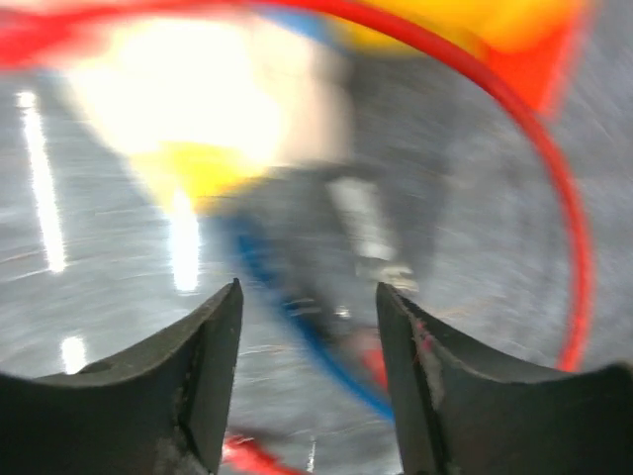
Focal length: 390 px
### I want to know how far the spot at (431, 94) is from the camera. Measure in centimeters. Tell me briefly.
I'd say 14.9 cm.

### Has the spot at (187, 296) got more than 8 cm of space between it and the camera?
yes

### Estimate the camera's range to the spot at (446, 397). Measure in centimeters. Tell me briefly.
The camera is 7.2 cm from the spot at (446, 397).

